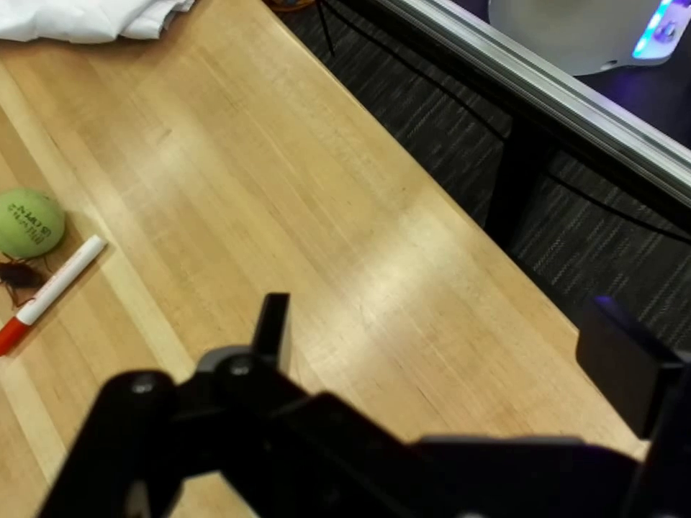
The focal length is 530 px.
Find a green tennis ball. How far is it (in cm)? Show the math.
Position in the image: (22, 216)
Edges: (23, 188), (23, 257)
Size in the image = 257 - 188 = 69 px
Physical size ≈ 6.1 cm
Distance = focal length · physical size / size in the image = 530 · 6.1 / 69 = 46.9 cm
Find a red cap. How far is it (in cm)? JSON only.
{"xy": [10, 335], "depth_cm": 47.0}
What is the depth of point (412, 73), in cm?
158.4
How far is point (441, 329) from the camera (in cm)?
42.3
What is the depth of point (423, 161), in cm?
151.1
